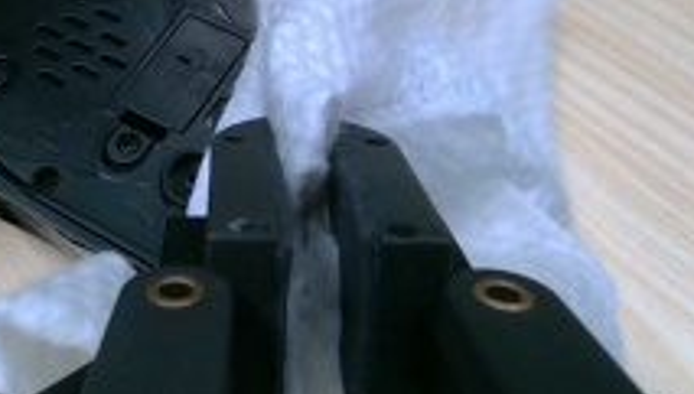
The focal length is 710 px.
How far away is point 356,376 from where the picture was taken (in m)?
0.08

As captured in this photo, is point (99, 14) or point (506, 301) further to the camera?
point (99, 14)

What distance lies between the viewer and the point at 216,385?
5.7 centimetres

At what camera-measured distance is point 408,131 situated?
0.13 meters

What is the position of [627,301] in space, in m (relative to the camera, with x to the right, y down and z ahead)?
(0.054, 0.020, 0.154)

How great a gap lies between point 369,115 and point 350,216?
41 millimetres

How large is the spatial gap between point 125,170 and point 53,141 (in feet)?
0.08

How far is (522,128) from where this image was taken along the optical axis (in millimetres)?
157

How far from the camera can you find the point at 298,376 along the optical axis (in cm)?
9.2

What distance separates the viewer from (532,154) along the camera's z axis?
6.07 inches

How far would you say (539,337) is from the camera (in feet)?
0.22

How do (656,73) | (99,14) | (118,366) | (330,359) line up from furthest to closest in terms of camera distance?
1. (656,73)
2. (99,14)
3. (330,359)
4. (118,366)

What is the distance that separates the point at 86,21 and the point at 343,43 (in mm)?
63

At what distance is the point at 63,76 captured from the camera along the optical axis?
13.3 cm

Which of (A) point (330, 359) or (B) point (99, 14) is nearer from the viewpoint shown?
(A) point (330, 359)

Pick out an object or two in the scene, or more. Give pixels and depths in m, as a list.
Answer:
- white wipe (418,14): 0.134 m

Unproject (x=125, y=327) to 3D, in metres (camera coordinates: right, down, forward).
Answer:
(-0.020, 0.012, 0.062)
